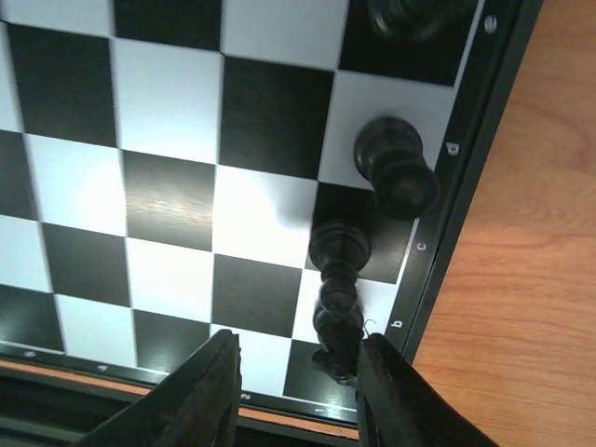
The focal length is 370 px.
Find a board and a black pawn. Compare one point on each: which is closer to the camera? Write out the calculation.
Board: at (179, 134), depth: about 11.0 cm
Black pawn: at (392, 168), depth: about 6.9 cm
Compare the depths: 6.9 < 11.0
Answer: black pawn
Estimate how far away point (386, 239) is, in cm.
11.7
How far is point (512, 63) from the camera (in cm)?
9.3
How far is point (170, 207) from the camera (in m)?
0.120
